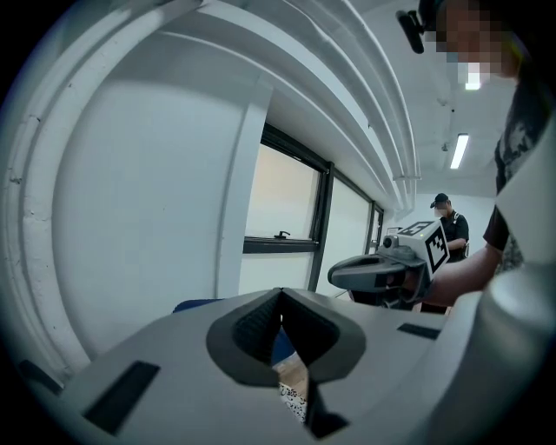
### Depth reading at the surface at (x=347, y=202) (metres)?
1.67 metres.

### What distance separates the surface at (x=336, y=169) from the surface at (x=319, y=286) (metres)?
1.39 metres.

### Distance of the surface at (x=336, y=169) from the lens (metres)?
1.38 metres.

